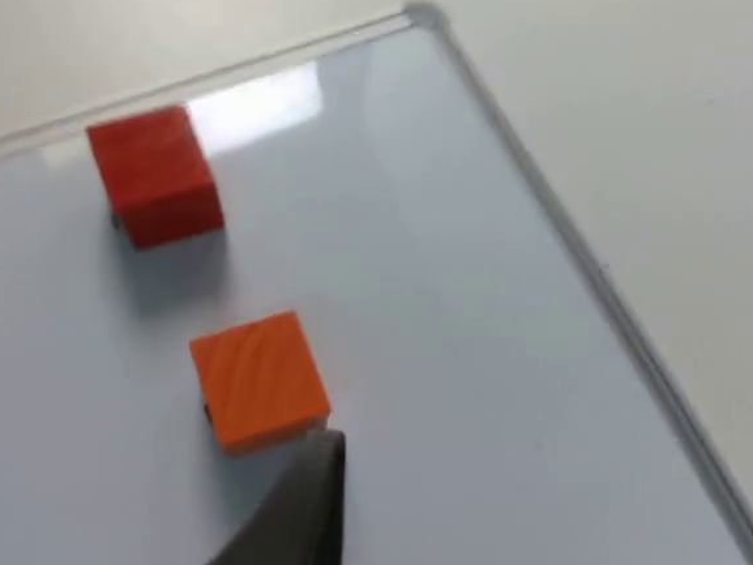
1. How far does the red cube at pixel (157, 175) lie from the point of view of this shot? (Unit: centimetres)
About 37.9 centimetres.
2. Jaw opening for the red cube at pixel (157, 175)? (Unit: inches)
About 1.9 inches.
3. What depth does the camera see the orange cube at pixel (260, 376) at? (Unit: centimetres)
About 34.5 centimetres.
